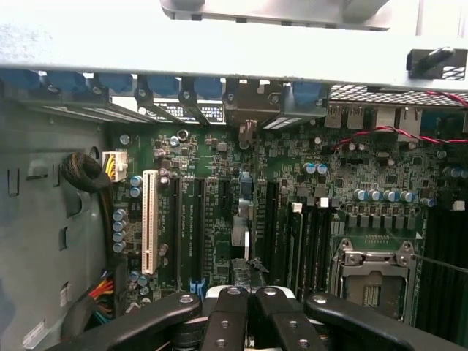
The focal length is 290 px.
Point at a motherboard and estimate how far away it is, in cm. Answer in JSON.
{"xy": [322, 200], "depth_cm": 22.9}
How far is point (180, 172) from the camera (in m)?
0.244
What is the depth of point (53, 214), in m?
0.176
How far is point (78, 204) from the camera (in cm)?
20.4
